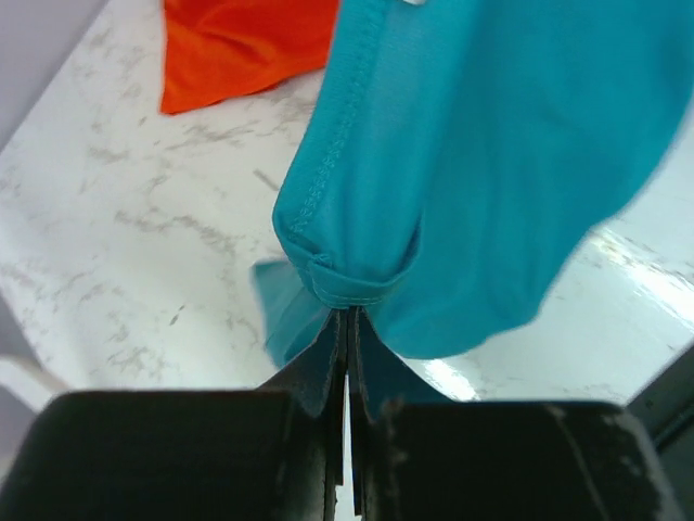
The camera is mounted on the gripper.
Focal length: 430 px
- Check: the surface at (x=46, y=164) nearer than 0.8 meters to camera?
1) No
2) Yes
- 2) Yes
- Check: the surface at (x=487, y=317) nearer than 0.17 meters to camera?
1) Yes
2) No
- 2) No
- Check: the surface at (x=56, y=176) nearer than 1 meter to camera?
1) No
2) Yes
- 2) Yes
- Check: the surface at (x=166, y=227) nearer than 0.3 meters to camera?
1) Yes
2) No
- 2) No
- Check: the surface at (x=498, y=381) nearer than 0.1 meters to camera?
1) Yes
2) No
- 2) No
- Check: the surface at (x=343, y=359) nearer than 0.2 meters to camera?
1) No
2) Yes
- 2) Yes
